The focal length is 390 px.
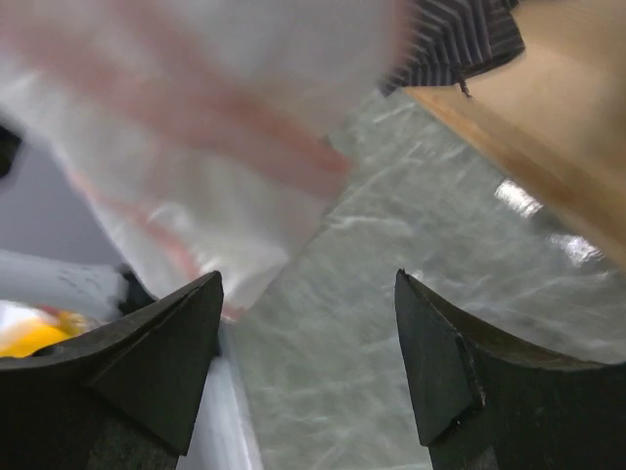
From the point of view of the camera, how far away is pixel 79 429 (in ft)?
0.21

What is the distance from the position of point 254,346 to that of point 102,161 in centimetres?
41.8

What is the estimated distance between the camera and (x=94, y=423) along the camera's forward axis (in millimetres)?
66

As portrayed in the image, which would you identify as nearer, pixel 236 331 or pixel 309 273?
pixel 309 273

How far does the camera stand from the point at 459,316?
98 mm

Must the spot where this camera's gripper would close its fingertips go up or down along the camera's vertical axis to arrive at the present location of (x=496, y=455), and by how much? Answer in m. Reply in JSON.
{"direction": "down", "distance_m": 0.021}

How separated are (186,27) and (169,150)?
0.141 feet

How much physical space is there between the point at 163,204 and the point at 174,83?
48mm

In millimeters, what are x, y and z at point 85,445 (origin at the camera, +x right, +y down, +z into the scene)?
(-42, 37, 67)

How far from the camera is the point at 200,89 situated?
0.452ft

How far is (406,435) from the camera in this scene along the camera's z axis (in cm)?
33.0

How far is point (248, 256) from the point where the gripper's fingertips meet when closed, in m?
0.04

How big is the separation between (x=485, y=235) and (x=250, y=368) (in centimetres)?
34.6

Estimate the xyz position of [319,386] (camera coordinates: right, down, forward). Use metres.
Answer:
(-0.002, 0.166, 0.417)

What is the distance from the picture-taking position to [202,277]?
0.14m

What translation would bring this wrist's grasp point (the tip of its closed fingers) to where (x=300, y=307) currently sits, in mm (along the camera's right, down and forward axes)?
(-20, 74, 327)

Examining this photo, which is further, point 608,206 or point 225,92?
point 608,206

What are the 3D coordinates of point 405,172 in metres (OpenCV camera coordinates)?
(0.092, -0.066, 0.421)

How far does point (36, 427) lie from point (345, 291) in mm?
382

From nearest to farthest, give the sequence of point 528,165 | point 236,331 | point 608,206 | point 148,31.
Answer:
point 148,31 → point 608,206 → point 528,165 → point 236,331

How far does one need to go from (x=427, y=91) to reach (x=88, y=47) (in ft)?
1.00

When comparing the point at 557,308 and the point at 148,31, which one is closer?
the point at 148,31

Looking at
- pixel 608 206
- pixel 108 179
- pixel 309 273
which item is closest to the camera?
pixel 108 179

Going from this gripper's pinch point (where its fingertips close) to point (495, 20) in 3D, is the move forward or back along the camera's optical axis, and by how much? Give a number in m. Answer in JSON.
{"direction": "forward", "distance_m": 0.087}

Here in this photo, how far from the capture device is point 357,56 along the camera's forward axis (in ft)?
0.47

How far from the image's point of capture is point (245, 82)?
0.14 meters

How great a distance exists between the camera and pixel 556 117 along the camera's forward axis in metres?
0.31
